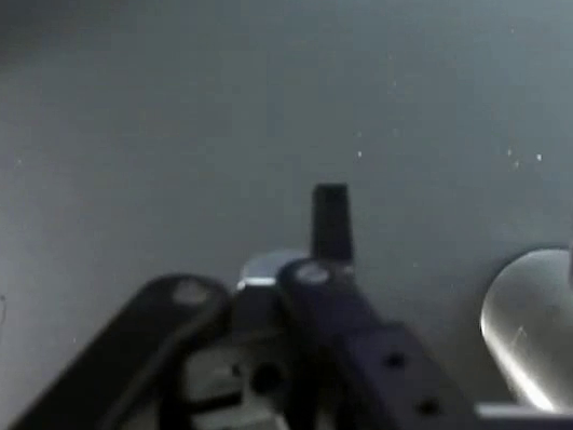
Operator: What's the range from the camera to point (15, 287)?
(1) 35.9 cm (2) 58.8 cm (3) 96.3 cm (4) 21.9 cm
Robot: (2) 58.8 cm
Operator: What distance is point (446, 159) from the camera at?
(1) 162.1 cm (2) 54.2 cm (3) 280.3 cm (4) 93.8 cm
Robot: (2) 54.2 cm
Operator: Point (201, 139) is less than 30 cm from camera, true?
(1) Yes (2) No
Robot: (2) No
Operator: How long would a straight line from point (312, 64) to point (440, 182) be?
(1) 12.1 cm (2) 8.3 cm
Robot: (1) 12.1 cm
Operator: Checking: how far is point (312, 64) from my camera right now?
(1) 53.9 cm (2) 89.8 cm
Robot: (1) 53.9 cm
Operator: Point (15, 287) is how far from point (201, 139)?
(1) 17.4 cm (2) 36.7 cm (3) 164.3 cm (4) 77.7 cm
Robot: (1) 17.4 cm
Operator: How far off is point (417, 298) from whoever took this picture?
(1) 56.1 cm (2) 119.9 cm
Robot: (1) 56.1 cm
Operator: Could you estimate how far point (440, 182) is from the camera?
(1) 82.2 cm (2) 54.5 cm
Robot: (2) 54.5 cm
